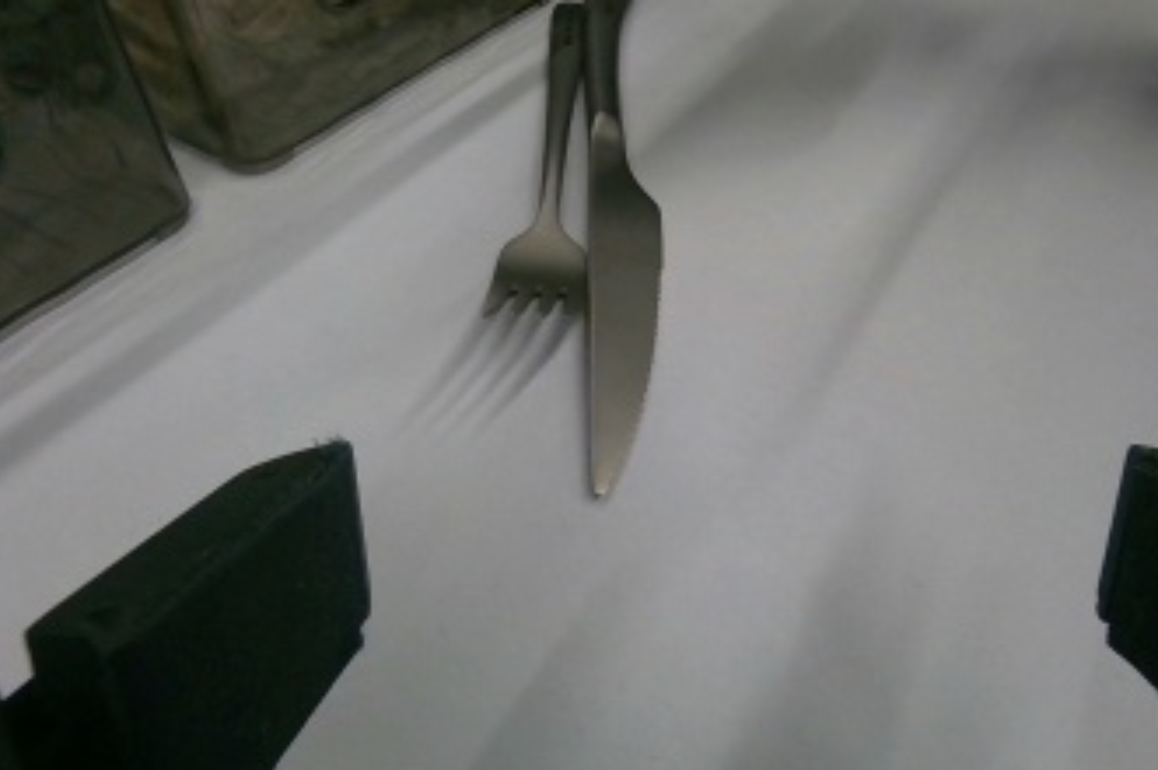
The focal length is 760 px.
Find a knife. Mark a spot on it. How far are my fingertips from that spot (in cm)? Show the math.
Where the fingertips would meet: pixel (734, 464), depth ~ 11.2 cm
Knife: pixel (624, 239), depth ~ 19.9 cm
Ahead = object depth - fingertip depth = 19.9 - 11.2 = 8.7 cm
Right of the fingertips ~ -2.0 cm
Down from the fingertips ~ -5.4 cm
Total distance = sqrt(ahead**2 + right**2 + down**2) = sqrt(8.7**2 + (-2.0)**2 + (-5.4)**2) = 10.4 cm
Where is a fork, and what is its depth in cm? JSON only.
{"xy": [544, 260], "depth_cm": 19.2}
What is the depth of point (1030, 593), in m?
0.15
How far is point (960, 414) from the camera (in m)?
0.18
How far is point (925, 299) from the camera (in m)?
0.20
